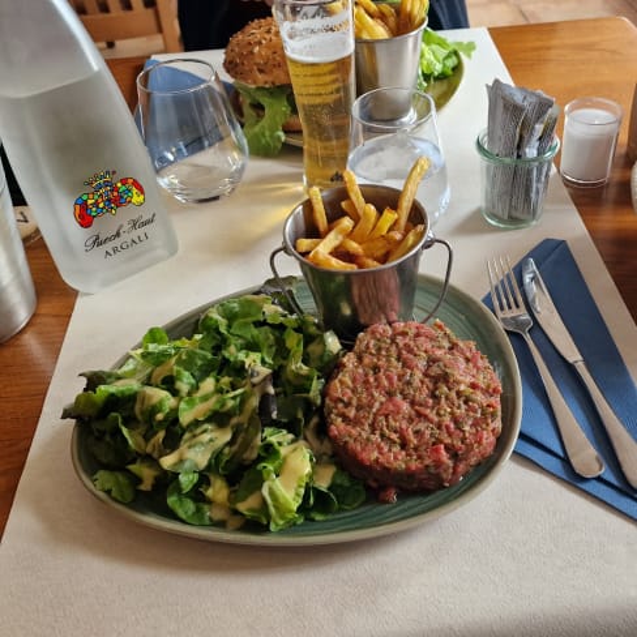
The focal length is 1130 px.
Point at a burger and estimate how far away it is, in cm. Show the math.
Position in the image: (261, 86)
Edge pixels: (252, 21), (272, 154)
Span in the image = √((272 - 252)² + (154 - 21)²) = 134 px
True span ≈ 10.9 cm
Depth = focal length · true span / span in the image = 1130 · 10.9 / 134 = 91.9 cm
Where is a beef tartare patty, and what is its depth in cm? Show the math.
Position in the image: (413, 406)
Edge pixels: (325, 415), (499, 398)
Span in the image = √((499 - 325)² + (415 - 398)²) = 175 px
True span ≈ 10.1 cm
Depth = focal length · true span / span in the image = 1130 · 10.1 / 175 = 65.2 cm
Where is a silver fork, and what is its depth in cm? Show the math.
Position in the image: (558, 403)
Edge pixels: (492, 260), (594, 477)
Span in the image = √((594 - 492)² + (477 - 260)²) = 240 px
True span ≈ 15.7 cm
Depth = focal length · true span / span in the image = 1130 · 15.7 / 240 = 73.9 cm
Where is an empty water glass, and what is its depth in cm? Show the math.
Position in the image: (191, 129)
Edge pixels: (166, 62), (214, 197)
Span in the image = √((214 - 166)² + (197 - 62)²) = 143 px
True span ≈ 11.2 cm
Depth = focal length · true span / span in the image = 1130 · 11.2 / 143 = 88.5 cm
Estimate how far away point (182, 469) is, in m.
0.64
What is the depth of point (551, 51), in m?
1.02
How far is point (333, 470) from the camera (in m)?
0.66
